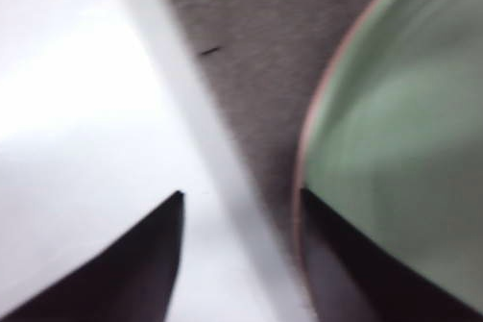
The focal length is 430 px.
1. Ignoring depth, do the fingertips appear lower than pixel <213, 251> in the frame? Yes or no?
No
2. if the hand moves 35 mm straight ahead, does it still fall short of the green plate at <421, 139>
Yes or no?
Yes
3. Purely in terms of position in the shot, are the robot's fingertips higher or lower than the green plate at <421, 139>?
Lower
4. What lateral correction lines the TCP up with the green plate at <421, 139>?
Right 68 mm
